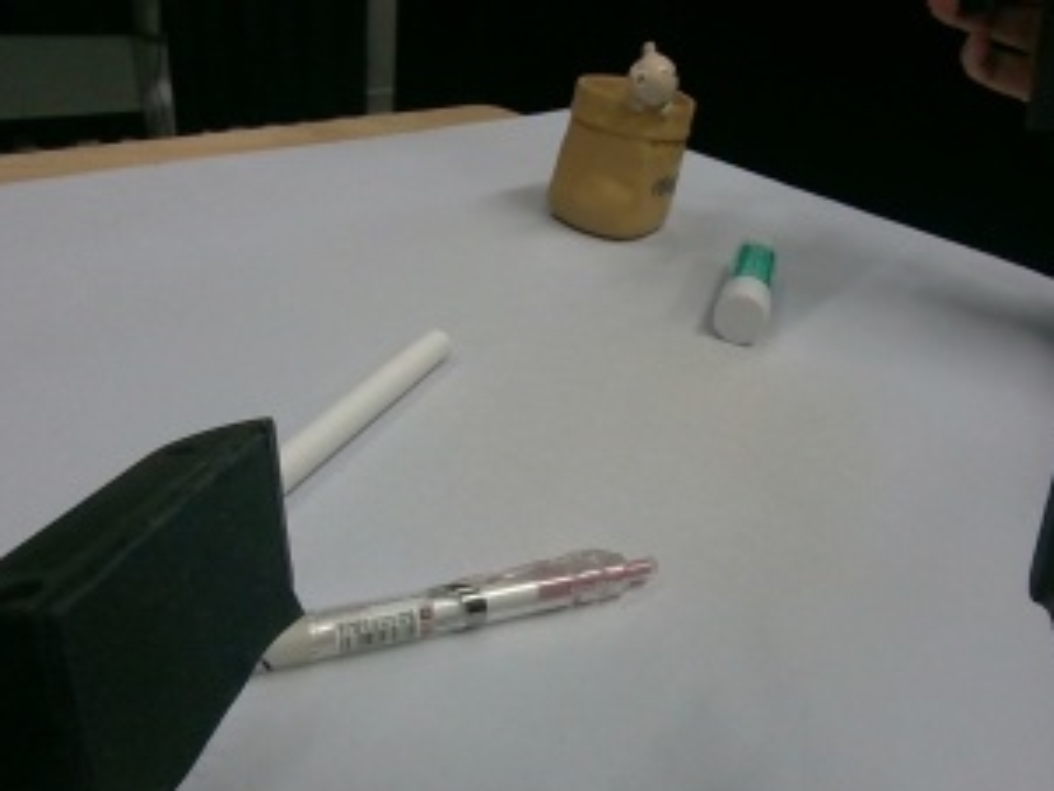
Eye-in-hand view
Right or left: which direction should I push the white stick at pixel (306,449) to close its gap with the photo's centre line?
Right.
If a crop box centered on the glue stick at pixel (744,299) were slid until it was centered on the white stick at pixel (306,449), would it slide left or right?
Left.
